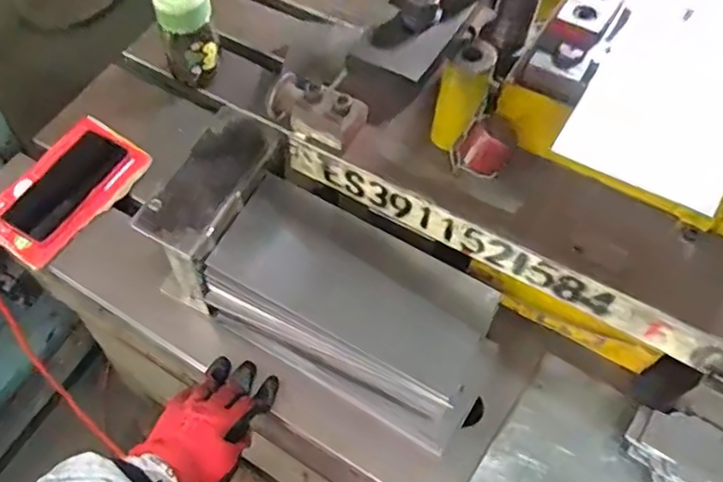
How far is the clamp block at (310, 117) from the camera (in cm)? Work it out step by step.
Edges: (269, 91), (359, 132)
True size ≈ 9.3 cm
Apparent size = sqrt((359 - 269)^2 + (132 - 91)^2) = 99 px
Focal length ≈ 620 px
Distance = focal length * true size / apparent size = 620 * 9.3 / 99 = 58.2 cm
